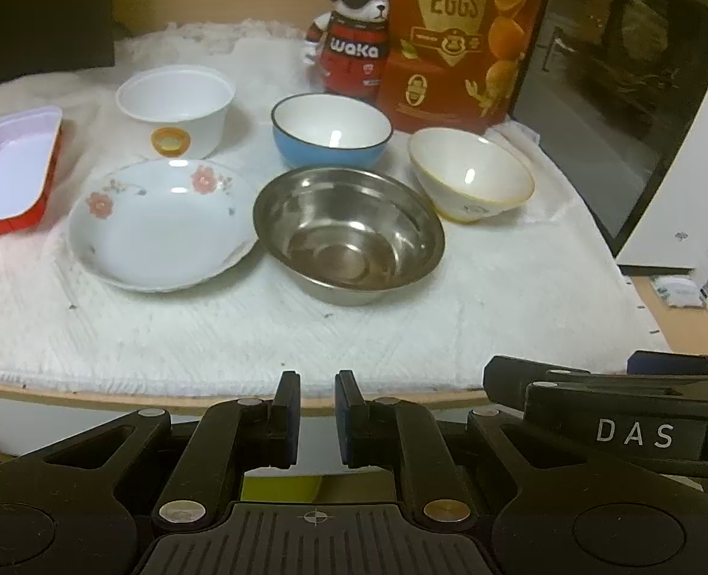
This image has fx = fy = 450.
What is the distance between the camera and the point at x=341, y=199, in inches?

17.9

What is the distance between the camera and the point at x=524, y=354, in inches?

15.6

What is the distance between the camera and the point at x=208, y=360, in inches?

13.1

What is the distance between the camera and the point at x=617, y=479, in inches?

2.5

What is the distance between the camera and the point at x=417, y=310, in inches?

16.1

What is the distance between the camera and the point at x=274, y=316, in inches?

14.7

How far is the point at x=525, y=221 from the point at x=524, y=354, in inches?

8.4

